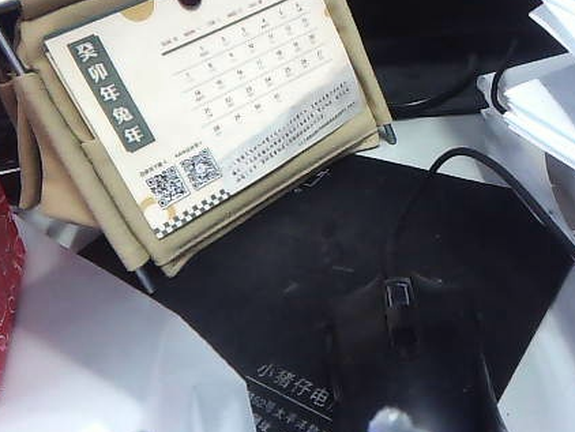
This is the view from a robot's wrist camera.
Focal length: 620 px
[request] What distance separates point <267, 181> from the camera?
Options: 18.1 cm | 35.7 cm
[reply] 35.7 cm
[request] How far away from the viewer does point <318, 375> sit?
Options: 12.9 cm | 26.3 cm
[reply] 26.3 cm
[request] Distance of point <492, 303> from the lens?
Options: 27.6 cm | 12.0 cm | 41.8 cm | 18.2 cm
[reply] 27.6 cm
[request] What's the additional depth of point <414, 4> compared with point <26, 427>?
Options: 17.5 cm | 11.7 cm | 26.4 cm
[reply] 17.5 cm
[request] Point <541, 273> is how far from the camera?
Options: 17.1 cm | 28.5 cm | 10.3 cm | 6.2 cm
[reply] 28.5 cm
